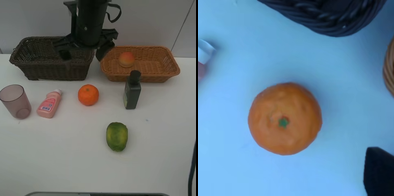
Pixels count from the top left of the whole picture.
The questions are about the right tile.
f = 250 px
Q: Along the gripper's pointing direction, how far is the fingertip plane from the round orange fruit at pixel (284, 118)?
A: approximately 9.7 centimeters
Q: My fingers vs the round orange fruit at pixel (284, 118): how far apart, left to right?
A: right by 1.5 centimeters
